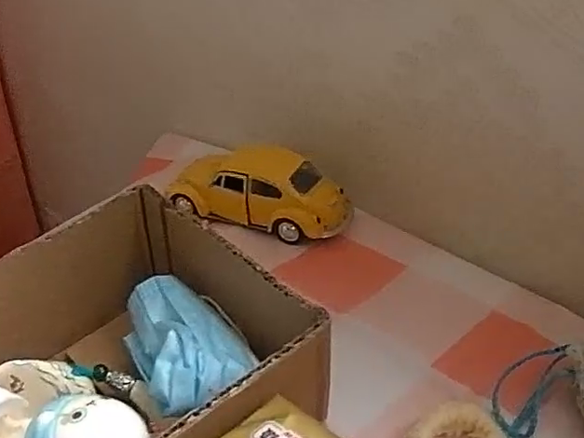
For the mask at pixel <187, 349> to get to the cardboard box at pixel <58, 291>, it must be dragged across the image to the left.
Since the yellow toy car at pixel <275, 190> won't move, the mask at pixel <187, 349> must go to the right in the image to meet it.
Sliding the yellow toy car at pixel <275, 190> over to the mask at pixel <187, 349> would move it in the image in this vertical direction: down.
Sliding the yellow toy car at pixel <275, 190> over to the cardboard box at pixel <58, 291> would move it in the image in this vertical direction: down.
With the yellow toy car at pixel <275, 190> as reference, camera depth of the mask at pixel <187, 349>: closer.
